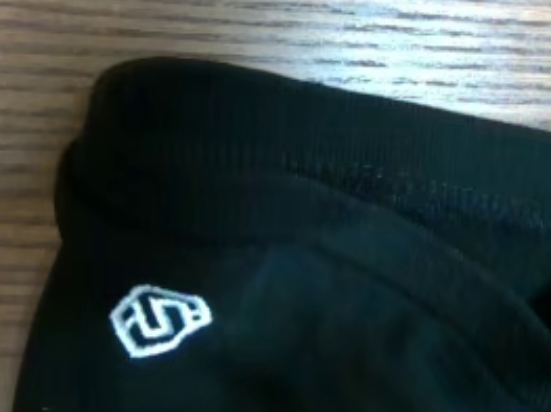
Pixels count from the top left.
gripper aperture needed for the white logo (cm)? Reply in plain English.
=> The real width of the white logo is roughly 1.7 centimeters.
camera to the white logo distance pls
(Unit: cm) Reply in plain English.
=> In this image, the depth of the white logo is roughly 14.0 centimeters.
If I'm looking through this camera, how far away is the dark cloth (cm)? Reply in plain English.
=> From the viewpoint of this photo, the dark cloth is 14.3 centimeters away.
